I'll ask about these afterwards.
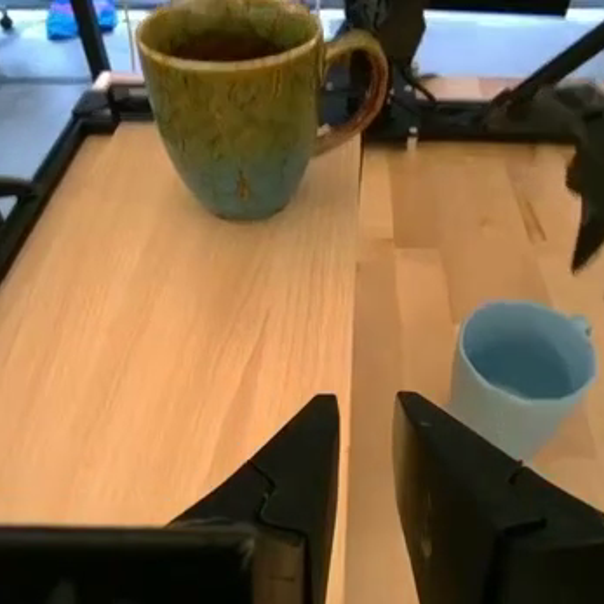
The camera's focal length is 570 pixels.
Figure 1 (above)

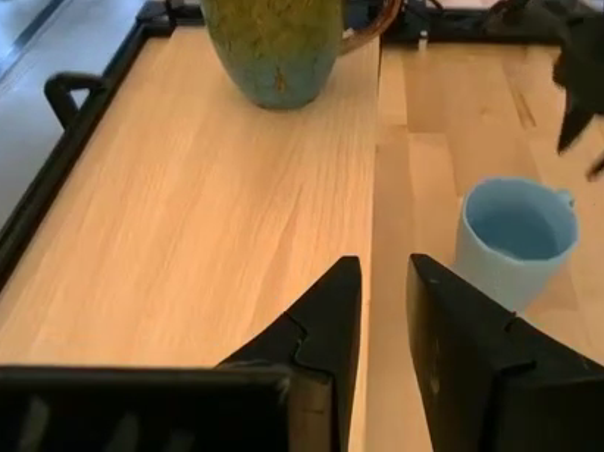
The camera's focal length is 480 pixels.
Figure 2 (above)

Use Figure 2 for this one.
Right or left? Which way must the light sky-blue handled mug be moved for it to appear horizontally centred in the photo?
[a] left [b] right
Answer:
a
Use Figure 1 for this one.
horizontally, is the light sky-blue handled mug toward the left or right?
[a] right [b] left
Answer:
a
